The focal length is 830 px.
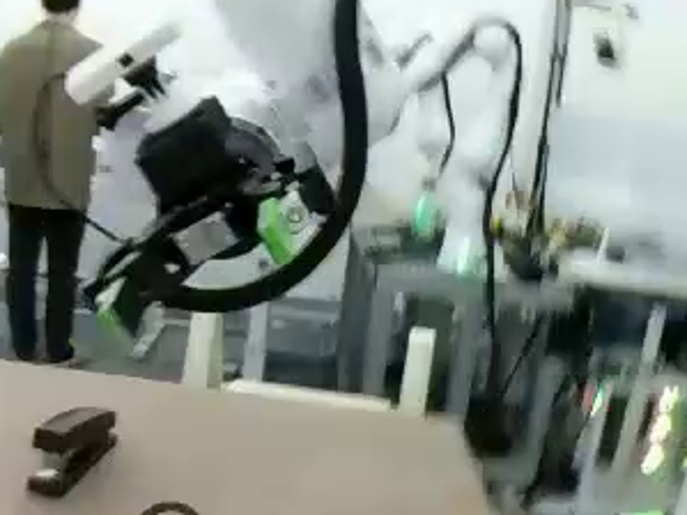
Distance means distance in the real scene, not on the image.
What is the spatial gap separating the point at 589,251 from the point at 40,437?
2185mm

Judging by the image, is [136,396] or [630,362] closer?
[136,396]

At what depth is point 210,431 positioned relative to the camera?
0.801 metres

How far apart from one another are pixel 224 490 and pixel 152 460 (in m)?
0.080

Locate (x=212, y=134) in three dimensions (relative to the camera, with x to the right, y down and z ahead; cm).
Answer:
(-7.8, -7.4, 49.1)

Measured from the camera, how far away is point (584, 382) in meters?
2.597

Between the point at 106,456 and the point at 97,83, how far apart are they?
358mm

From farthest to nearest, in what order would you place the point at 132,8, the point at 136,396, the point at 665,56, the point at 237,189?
1. the point at 132,8
2. the point at 665,56
3. the point at 136,396
4. the point at 237,189

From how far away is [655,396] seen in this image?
252.5 cm

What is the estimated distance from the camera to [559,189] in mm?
2694

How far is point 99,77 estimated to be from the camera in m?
0.493

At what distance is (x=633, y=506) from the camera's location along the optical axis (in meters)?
2.564

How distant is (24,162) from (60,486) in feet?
8.183

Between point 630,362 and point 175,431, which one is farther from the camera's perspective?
point 630,362

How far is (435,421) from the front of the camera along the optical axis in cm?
90.3

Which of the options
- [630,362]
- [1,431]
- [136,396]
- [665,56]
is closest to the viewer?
[1,431]

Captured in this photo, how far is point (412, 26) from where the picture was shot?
3894 mm

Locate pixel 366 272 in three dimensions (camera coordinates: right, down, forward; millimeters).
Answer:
(67, 43, 2451)

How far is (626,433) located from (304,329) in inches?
59.79

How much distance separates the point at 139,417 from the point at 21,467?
0.160m

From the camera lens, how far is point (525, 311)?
2.460m

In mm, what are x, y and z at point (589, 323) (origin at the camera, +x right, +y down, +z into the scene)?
(788, 205, 2588)

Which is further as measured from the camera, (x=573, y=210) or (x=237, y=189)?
(x=573, y=210)
